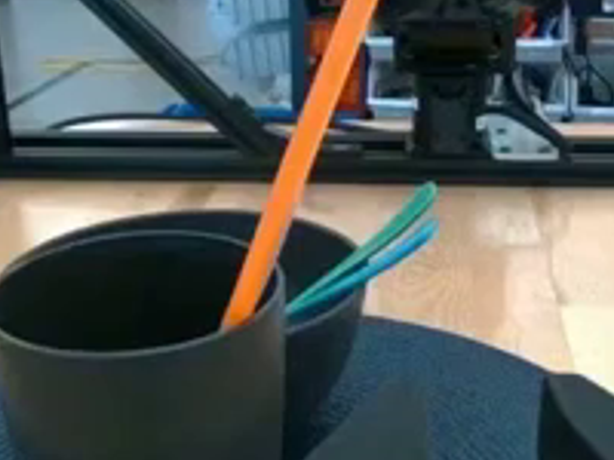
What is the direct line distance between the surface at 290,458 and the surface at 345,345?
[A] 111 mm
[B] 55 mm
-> B
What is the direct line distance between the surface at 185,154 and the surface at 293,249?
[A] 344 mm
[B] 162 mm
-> A
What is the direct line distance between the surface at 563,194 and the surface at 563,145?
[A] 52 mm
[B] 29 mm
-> A
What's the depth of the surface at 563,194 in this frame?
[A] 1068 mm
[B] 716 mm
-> B
